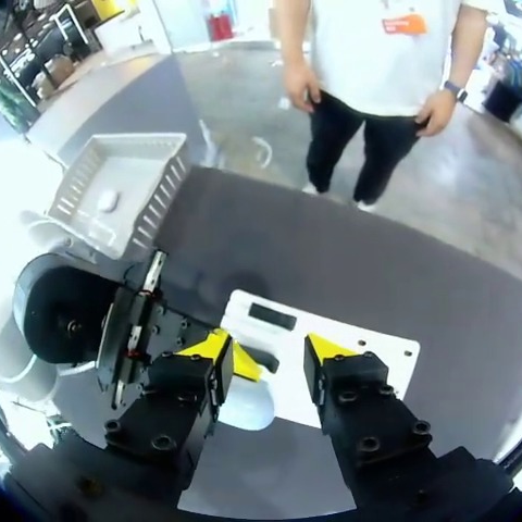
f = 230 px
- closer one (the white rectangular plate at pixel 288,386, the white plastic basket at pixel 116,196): The white rectangular plate
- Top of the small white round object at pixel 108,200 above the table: 2.2 cm
